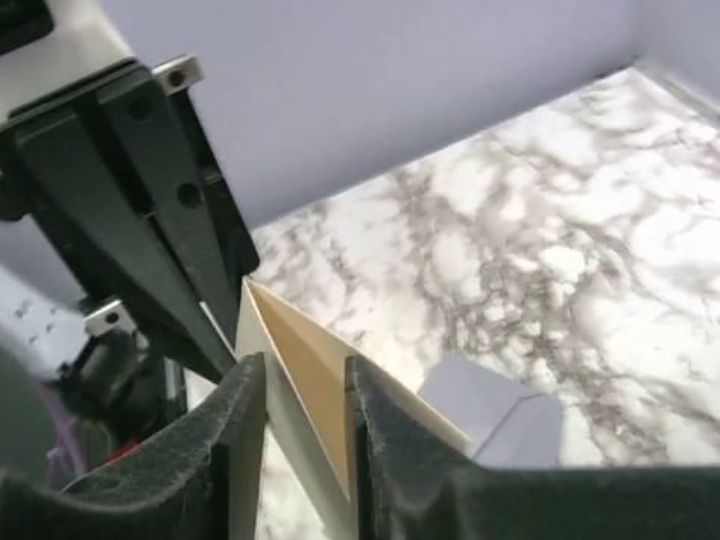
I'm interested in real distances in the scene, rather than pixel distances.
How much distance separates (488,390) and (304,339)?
1.499ft

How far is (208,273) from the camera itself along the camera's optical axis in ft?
0.68

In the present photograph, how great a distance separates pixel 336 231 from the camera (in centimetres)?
80.5

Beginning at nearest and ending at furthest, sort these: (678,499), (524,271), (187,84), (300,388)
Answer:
1. (678,499)
2. (300,388)
3. (187,84)
4. (524,271)

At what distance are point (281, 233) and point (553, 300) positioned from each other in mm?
381

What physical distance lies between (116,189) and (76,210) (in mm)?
15

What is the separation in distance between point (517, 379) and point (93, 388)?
0.42m

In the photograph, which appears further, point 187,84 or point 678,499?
point 187,84

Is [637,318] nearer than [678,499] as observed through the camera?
No

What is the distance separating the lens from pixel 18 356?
547 millimetres

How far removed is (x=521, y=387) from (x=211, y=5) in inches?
21.36

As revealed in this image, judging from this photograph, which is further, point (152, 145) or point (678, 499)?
point (152, 145)

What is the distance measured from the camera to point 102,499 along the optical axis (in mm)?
63

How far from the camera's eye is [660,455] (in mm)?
505

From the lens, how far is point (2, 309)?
52.2 centimetres

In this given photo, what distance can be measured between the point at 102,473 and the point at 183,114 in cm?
17.8

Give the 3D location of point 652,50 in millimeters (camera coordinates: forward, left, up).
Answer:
(854, -407, 305)

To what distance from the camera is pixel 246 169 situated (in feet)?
2.75

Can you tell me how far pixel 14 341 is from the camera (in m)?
0.53

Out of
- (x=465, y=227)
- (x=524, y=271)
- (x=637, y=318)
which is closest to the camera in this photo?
(x=637, y=318)

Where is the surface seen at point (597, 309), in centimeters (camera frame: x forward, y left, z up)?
(61.5, -24.1, -4.0)

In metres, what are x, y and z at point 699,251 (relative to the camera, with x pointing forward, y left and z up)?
(0.625, -0.348, 0.018)

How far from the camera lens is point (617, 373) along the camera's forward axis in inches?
22.15
